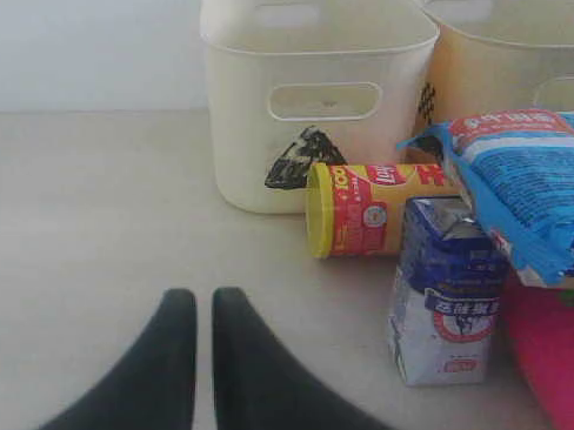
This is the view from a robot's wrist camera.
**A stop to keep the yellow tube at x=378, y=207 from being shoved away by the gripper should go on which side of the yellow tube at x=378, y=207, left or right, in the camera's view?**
Right.

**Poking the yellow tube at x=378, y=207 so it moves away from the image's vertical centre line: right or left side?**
Left.

